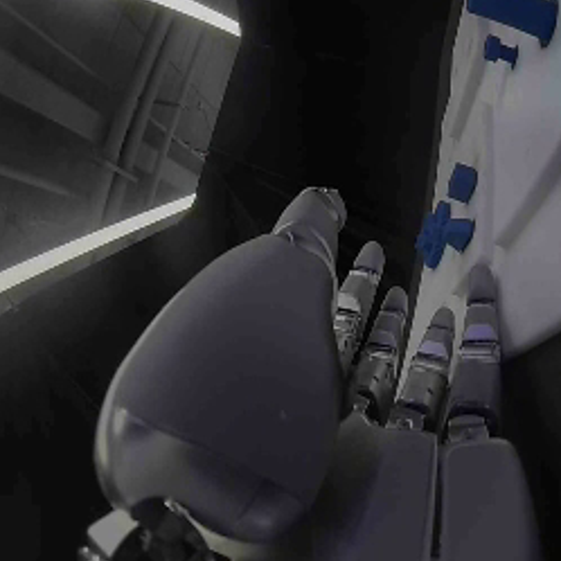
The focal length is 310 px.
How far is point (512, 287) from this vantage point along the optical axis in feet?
0.329

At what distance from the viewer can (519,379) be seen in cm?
8.8

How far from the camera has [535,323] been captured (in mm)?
79

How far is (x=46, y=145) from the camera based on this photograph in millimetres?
1760

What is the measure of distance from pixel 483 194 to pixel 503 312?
0.059m

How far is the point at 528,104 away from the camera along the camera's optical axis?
0.298 ft

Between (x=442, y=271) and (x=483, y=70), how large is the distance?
0.430ft

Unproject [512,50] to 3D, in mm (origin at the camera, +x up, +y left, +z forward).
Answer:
(85, -117, 106)

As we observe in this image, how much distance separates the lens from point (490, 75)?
0.164m

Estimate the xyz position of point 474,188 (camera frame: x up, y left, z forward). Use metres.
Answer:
(0.040, -0.116, 0.156)

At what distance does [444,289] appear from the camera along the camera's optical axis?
0.646 feet

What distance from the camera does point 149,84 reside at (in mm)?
2062

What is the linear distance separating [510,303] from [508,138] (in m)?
0.064

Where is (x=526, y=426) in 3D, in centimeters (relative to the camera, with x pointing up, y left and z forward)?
(-4.2, -7.9, 7.8)

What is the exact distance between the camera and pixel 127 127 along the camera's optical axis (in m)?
2.084
